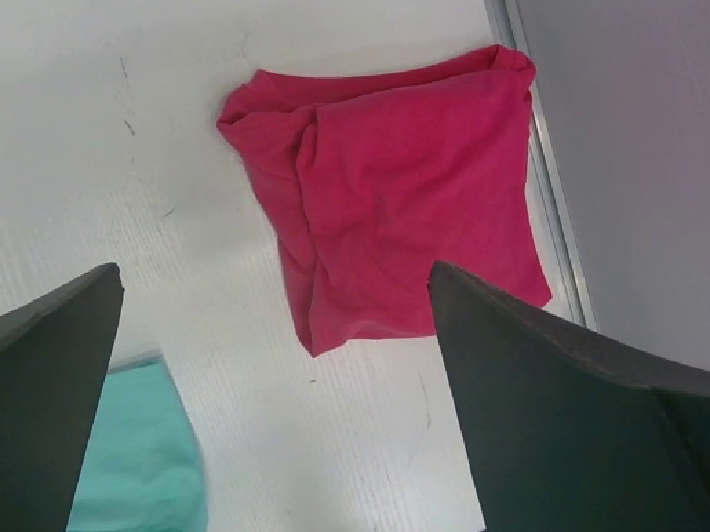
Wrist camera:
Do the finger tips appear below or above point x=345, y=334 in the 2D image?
The finger tips appear above point x=345, y=334 in the 2D image.
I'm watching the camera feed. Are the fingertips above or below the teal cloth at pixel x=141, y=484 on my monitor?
The fingertips appear above the teal cloth at pixel x=141, y=484 in the 2D image.
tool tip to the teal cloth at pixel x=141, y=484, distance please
I'd put it at 13.4 inches.
